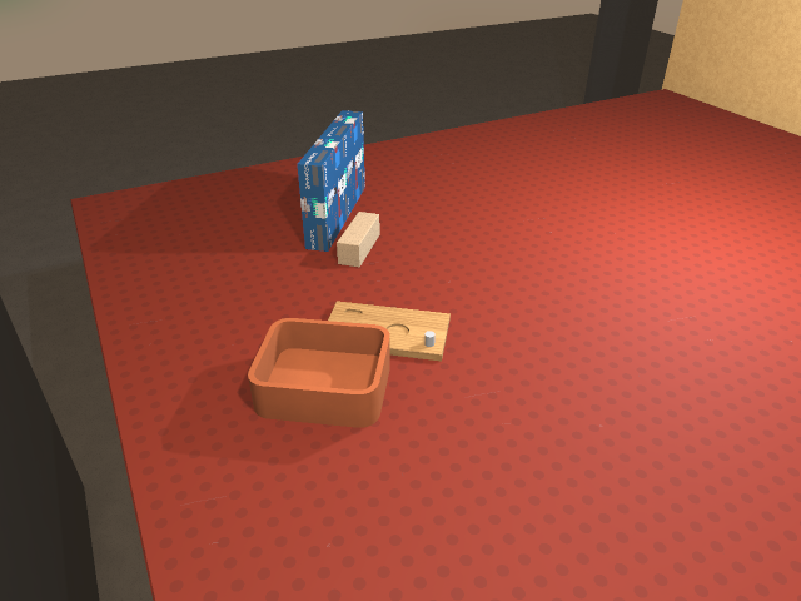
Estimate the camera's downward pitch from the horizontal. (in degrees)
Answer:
About 35 deg
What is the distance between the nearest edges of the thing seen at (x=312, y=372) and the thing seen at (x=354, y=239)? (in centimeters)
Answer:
About 20.5 centimeters
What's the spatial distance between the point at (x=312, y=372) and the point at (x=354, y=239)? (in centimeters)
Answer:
About 27.2 centimeters
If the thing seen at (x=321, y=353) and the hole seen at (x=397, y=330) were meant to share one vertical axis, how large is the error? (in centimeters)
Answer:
About 12.7 centimeters
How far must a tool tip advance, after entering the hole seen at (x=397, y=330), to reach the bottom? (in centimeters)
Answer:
About 0.4 centimeters
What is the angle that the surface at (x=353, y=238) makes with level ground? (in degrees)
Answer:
About 2 deg
